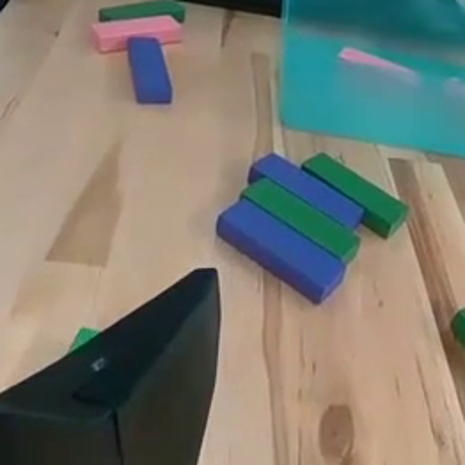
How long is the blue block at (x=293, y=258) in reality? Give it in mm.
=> roughly 76mm
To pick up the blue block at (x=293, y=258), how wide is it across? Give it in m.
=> roughly 0.026m
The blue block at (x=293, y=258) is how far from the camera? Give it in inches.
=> roughly 12.5in
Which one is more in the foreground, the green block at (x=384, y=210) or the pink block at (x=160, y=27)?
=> the green block
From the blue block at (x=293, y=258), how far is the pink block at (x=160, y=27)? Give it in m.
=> roughly 0.275m
